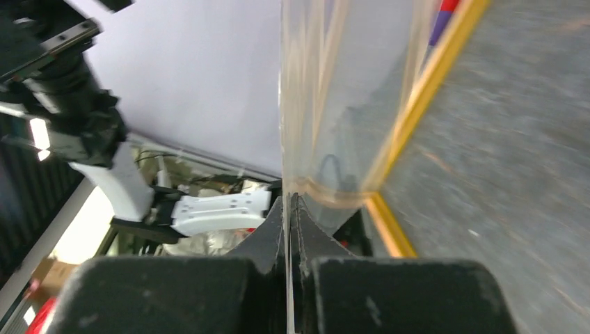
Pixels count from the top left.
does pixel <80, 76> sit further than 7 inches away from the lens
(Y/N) Y
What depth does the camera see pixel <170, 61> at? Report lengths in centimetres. 66 centimetres
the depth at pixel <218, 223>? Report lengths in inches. 20 inches
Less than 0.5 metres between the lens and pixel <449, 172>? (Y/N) Y
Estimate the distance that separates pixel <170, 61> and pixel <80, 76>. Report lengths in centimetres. 40 centimetres
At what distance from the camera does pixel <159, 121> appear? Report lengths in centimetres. 77 centimetres
